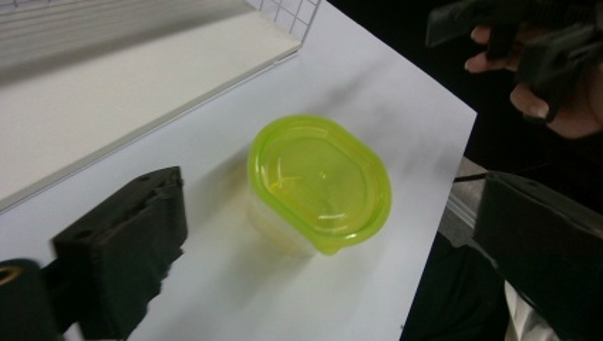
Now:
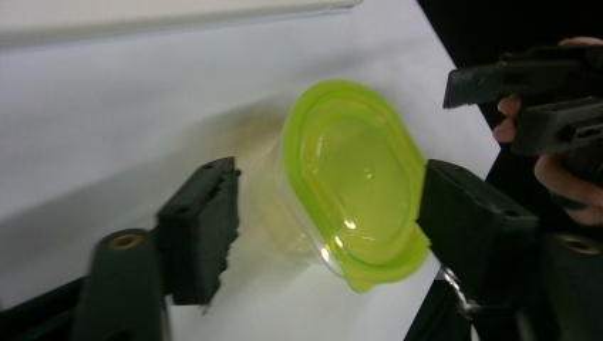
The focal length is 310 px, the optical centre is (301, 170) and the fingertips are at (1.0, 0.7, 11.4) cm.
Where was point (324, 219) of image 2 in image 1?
[294, 216]
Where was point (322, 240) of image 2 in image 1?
[297, 232]
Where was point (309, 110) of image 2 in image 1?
[263, 146]
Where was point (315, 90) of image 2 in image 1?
[266, 128]
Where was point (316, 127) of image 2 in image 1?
[273, 155]
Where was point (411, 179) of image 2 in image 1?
[361, 164]
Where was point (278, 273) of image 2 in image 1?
[288, 269]
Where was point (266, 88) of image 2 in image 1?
[243, 140]
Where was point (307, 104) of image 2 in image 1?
[260, 143]
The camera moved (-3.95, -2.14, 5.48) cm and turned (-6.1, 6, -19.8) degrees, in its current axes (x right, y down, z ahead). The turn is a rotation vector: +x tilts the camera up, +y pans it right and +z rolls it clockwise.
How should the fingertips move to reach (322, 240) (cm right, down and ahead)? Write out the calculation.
Match in image 1: (297, 232)
Lens distortion: small
Corrected for the turn = (297, 232) rotated by (6.1, -6, 19.8) degrees = (250, 189)
Disparity in x = 250 − 322 = -72 px
Pixels from centre = 250 − 301 = -51 px
Depth = (focal length × move right − pixels from centre × move ahead) ÷ disparity = (310 × (-3.95) − (-51) × 5.48) ÷ (-72) = (-1224.5 − (-279.48)) ÷ (-72) = -945.02 ÷ (-72) = 13.1 cm
Right of the camera = (x − centre x) × depth ÷ focal length = (322 − 301) × 13.1 ÷ 310 = 0.9 cm
Down from the camera = (y − centre y) × depth ÷ focal length = (240 − 170) × 13.1 ÷ 310 = 3.0 cm
From the fingertips = (right, down, depth) − fingertips = (0.9, 3.0, 13.1) − (1.0, 0.7, 11.4) = (-0.1, 2.3, 1.7) cm
Would the fingertips close on that exact spot? no
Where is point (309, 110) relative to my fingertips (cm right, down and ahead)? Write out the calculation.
Match in image 1: (263, 146)
Lens distortion: small
Corrected for the turn = (263, 146) rotated by (6.1, -6, 19.8) degrees = (246, 95)
Disparity in x = 246 − 309 = -63 px
Pixels from centre = 246 − 301 = -55 px
Depth = (focal length × move right − pixels from centre × move ahead) ÷ disparity = (310 × (-3.95) − (-55) × 5.48) ÷ (-63) = (-1224.5 − (-301.4)) ÷ (-63) = -923.1 ÷ (-63) = 14.7 cm
Right of the camera = (x − centre x) × depth ÷ focal length = (309 − 301) × 14.7 ÷ 310 = 0.4 cm
Down from the camera = (y − centre y) × depth ÷ focal length = (110 − 170) × 14.7 ÷ 310 = -2.8 cm
From the fingertips = (right, down, depth) − fingertips = (0.4, -2.8, 14.7) − (1.0, 0.7, 11.4) = (-0.6, -3.5, 3.3) cm
Would the fingertips close on that exact spot? no
